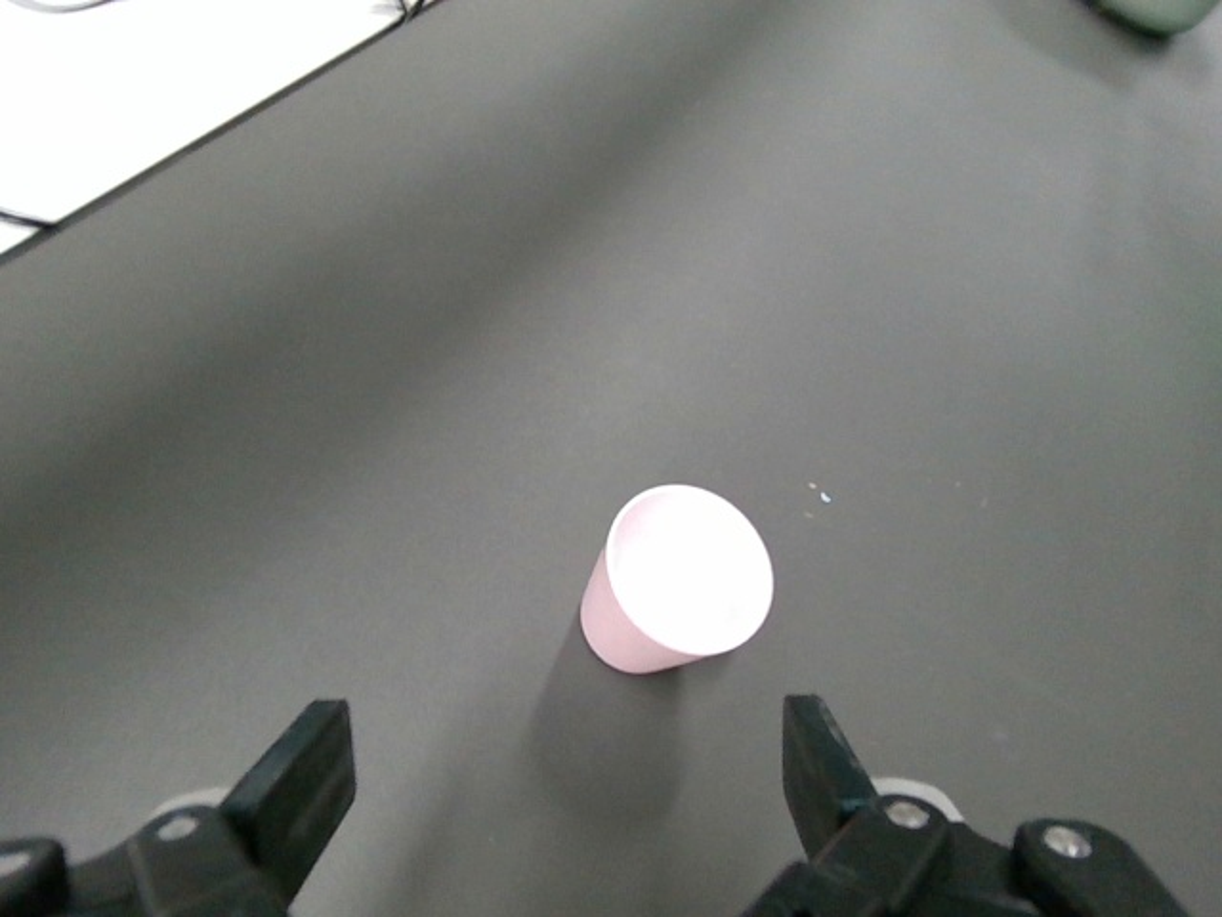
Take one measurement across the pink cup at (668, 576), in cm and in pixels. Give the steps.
Physical size ≈ 8.7 cm
Edge pixels: (583, 600), (765, 549)
Apparent size = √((765 − 583)² + (600 − 549)²) = 189 px
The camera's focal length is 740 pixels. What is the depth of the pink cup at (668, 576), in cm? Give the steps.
Depth = focal length × physical size / apparent size = 740 × 8.7 / 189 = 34.1 cm
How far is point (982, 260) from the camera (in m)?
0.642
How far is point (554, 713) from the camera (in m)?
0.348
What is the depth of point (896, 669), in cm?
41.6
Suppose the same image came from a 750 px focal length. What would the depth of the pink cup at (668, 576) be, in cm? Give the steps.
Depth = focal length × physical size / apparent size = 750 × 8.7 / 189 = 34.5 cm
